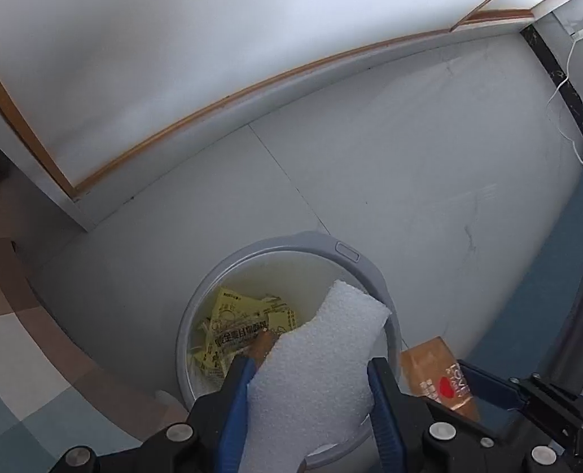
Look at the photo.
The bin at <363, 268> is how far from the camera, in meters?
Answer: Roughly 0.302 m
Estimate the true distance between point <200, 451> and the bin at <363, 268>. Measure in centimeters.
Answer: Roughly 25.3 cm
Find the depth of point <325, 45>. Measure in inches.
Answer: Roughly 16.5 in
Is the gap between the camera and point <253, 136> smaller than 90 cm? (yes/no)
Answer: Yes
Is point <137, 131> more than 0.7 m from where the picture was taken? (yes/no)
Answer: No
